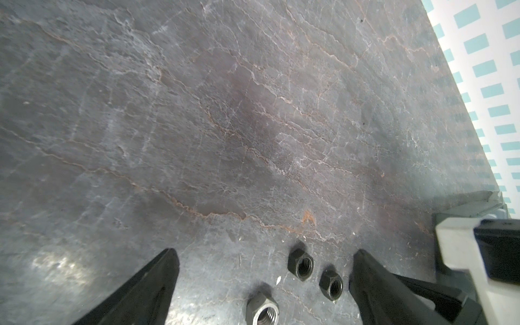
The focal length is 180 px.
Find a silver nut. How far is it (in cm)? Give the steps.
Pixel: (262, 307)
Endpoints: (246, 308), (278, 308)
Size in the image = 278 − 246 = 32 px
Physical size ≈ 2.5 cm
Distance = focal length × physical size ÷ size in the image = 180 × 2.5 ÷ 32 = 14.1 cm
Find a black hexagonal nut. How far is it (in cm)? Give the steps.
Pixel: (300, 263)
Endpoints: (289, 255), (311, 273)
Size in the image = √((311 − 289)² + (273 − 255)²) = 28 px
Physical size ≈ 2.5 cm
Distance = focal length × physical size ÷ size in the image = 180 × 2.5 ÷ 28 = 16.1 cm
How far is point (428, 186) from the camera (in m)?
0.312
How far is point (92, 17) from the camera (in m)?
0.111
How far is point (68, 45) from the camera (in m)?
0.105
